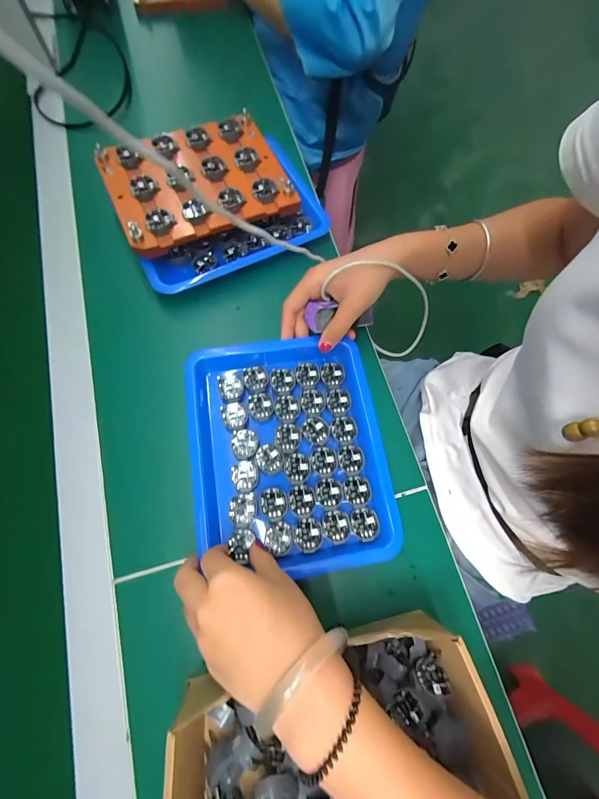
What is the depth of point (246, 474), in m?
0.31
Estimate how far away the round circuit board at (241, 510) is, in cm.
30.6
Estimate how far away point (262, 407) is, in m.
0.34
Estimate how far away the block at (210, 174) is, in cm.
38.5
